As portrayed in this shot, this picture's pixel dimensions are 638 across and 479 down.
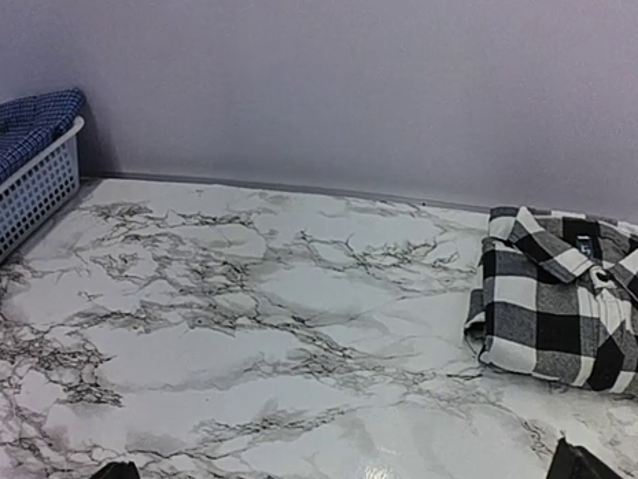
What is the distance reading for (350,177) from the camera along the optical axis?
580 mm

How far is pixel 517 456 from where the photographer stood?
1.007ft

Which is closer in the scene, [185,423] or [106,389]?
[185,423]

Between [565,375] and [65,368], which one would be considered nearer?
[565,375]

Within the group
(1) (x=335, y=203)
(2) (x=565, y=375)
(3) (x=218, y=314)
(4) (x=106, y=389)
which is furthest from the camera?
(1) (x=335, y=203)

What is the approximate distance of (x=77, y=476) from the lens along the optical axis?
316 mm

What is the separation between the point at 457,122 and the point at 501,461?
1.137 feet

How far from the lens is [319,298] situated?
44.9 centimetres

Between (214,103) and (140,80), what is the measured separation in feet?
0.36

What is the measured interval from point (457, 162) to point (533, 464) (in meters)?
0.34

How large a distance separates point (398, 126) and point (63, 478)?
483 mm

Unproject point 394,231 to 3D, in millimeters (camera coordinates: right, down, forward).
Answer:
(82, -9, 512)

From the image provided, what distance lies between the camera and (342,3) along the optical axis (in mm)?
439

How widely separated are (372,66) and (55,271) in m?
0.43

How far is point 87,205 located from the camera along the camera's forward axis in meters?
0.61

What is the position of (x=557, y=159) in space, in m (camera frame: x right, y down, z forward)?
(0.268, -0.091, 0.481)

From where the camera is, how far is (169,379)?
38.8cm

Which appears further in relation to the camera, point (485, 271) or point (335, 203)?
point (335, 203)

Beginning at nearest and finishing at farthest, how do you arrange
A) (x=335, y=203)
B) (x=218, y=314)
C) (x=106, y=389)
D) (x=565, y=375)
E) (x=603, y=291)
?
(x=565, y=375) → (x=603, y=291) → (x=106, y=389) → (x=218, y=314) → (x=335, y=203)

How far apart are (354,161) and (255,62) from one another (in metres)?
0.17

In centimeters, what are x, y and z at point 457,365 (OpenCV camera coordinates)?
(11.6, 10.6, 37.6)

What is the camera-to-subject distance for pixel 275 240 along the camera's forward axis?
516mm

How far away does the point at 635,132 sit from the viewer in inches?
16.80
